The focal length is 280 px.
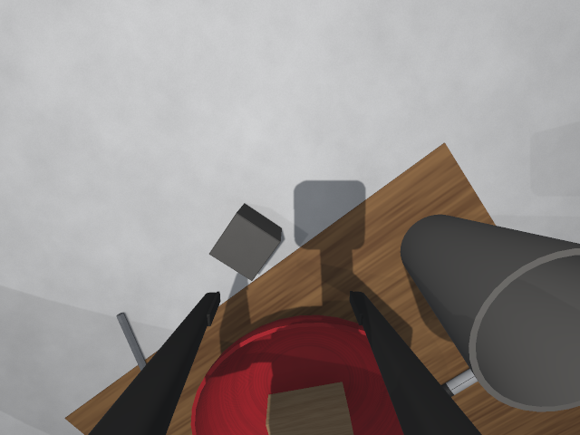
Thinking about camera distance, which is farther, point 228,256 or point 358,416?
point 358,416

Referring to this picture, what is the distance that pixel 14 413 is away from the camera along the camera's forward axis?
27.1 centimetres

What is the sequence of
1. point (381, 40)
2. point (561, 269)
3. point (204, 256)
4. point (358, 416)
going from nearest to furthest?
point (561, 269)
point (381, 40)
point (204, 256)
point (358, 416)

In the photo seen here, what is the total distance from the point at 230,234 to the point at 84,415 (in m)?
0.252

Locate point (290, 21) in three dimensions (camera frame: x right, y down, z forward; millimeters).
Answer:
(0, -134, 191)

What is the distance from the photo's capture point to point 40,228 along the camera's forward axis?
0.226 metres

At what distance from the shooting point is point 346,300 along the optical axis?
0.791 ft

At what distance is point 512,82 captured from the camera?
7.90 inches

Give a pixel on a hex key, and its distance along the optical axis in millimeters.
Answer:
(131, 340), 245 millimeters

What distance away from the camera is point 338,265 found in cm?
23.4

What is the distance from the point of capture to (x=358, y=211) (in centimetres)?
22.2

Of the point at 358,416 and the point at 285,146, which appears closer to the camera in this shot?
the point at 285,146

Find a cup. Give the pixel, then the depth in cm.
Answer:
(517, 320), 17.4 cm

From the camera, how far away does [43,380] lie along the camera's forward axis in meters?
0.261

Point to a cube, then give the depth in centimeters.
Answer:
[247, 242], 19.2 centimeters

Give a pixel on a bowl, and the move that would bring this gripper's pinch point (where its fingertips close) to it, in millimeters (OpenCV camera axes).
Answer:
(293,370), offset (5, 96, 103)

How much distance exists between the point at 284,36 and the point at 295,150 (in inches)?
3.04

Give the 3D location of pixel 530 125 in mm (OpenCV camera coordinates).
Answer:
(178, -68, 208)

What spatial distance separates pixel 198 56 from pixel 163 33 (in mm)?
27

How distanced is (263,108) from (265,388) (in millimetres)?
243

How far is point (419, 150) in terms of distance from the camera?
0.696 ft

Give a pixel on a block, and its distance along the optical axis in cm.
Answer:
(309,411), 23.2 cm
